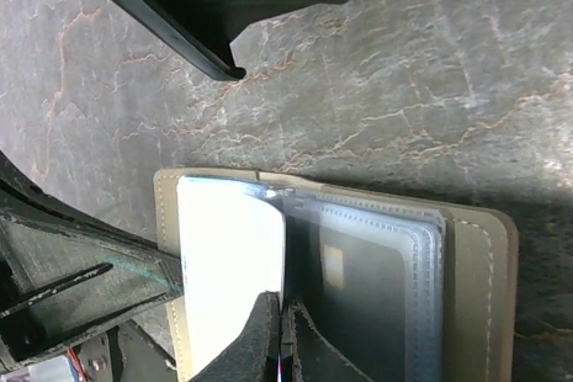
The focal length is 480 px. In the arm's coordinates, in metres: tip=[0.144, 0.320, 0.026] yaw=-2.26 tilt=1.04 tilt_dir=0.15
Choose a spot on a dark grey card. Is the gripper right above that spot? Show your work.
Dark grey card: pixel (365, 295)
Going straight down, the gripper lands at: (309, 296)
Offset right in the picture ≈ 0.026 m
Offset up in the picture ≈ 0.009 m
Picture right, in the arm's axes = (cos(yaw), sin(yaw)) = (cos(-2.26), sin(-2.26)) = (-0.636, -0.772)
Picture up, in the arm's axes = (-sin(yaw), cos(yaw)) = (0.772, -0.636)
Move = offset right · picture right + offset up · picture up = 0.026 · (-0.636, -0.772) + 0.009 · (0.772, -0.636) = (-0.010, -0.026) m
Goal = tip + move = (0.144, 0.320) + (-0.010, -0.026) = (0.134, 0.294) m
Length of the move = √((-0.010)² + (-0.026)²) = 0.028 m
Lined up (within 0.02 m)? 0.028 ≥ 0.02, so no
